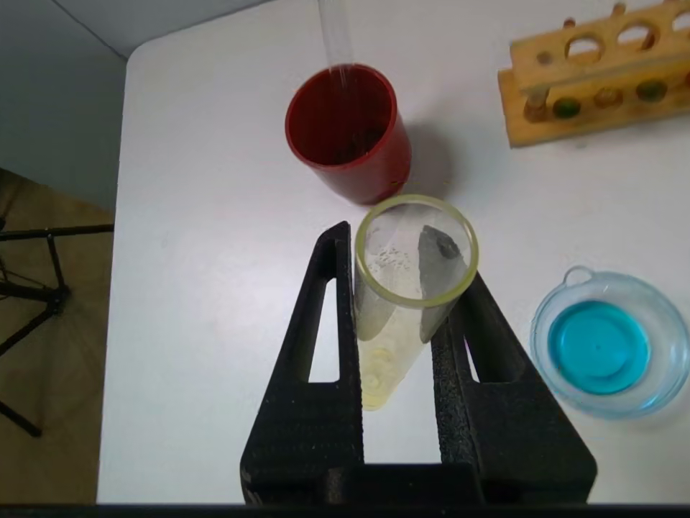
Depth-wise, the surface at [631, 257] or the tripod @ [8, 344]: which comes first?
A. the tripod @ [8, 344] B. the surface at [631, 257]
=> B.
Depth-wise, the surface at [493, 222] or the surface at [295, 46]: which comes first?
A. the surface at [295, 46] B. the surface at [493, 222]
=> B.
Depth-wise, the surface at [61, 471] or the surface at [685, 187]: which comes first?
A. the surface at [685, 187] B. the surface at [61, 471]
=> A.
